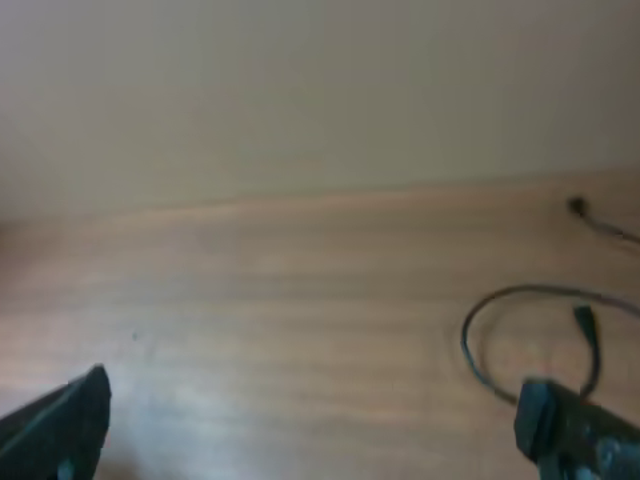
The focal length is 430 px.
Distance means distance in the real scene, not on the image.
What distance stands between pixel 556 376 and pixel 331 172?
43.1 centimetres

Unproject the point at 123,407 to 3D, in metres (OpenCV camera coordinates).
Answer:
(-0.217, 0.185, 0.475)

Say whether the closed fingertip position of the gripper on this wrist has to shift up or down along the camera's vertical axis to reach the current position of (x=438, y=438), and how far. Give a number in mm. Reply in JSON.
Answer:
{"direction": "down", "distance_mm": 137}

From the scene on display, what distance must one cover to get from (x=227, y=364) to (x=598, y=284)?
0.41 meters

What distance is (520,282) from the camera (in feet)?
1.58

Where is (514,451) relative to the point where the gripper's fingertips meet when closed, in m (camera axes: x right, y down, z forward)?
(0.158, 0.138, 0.255)

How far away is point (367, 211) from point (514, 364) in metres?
0.32

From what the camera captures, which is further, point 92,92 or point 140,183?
point 140,183

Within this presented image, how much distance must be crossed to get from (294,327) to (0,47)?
0.63 meters

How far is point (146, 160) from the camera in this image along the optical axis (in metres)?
0.76

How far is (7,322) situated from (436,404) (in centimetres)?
63.4

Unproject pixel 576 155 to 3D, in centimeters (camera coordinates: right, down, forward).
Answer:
(35.5, -11.7, 59.4)

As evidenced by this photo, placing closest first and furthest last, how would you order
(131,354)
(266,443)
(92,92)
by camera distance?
(266,443) < (131,354) < (92,92)

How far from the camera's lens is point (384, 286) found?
52.7 cm

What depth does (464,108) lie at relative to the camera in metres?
0.58

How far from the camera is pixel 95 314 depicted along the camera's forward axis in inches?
24.24

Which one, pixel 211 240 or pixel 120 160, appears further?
pixel 120 160

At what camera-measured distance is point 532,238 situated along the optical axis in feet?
1.75

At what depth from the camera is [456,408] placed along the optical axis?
1.274 feet

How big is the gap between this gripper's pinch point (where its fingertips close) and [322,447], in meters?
0.33

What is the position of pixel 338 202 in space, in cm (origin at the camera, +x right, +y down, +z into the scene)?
(2.9, -6.1, 69.4)

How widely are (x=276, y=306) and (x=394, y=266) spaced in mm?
157

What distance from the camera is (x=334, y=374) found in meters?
0.45

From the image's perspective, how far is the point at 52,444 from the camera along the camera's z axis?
0.245ft

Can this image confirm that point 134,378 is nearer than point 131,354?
Yes

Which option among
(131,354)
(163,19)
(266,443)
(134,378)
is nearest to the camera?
(266,443)

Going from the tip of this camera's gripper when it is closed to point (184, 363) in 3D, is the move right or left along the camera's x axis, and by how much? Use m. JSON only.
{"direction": "left", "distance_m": 0.158}
